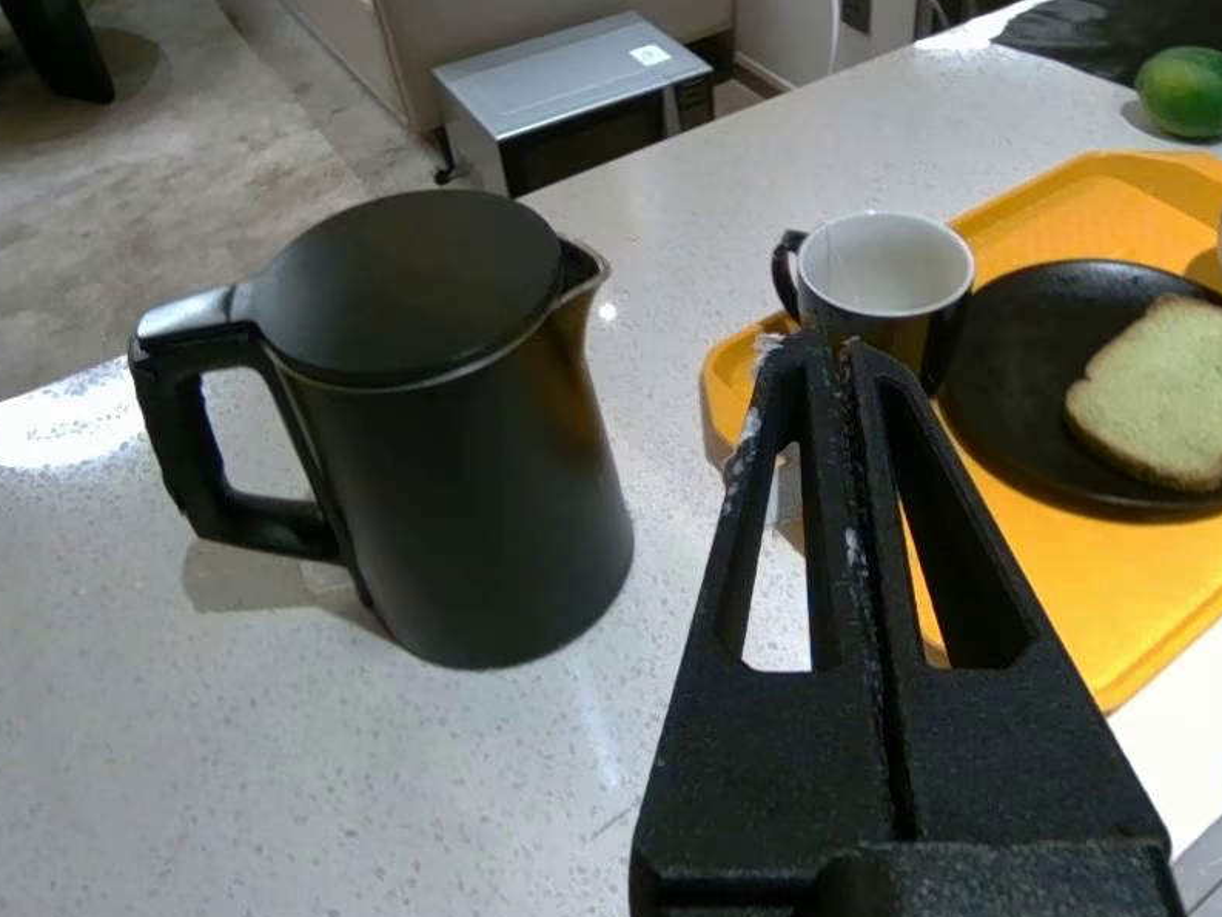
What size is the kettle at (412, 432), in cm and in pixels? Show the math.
Physical size ≈ 17.7 cm
Opposite edges: (157, 456), (600, 416)
Apparent size = √((600 − 157)² + (456 − 416)²) = 445 px
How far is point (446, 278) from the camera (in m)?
0.376
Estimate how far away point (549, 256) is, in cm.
38.3
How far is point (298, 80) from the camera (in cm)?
274.4
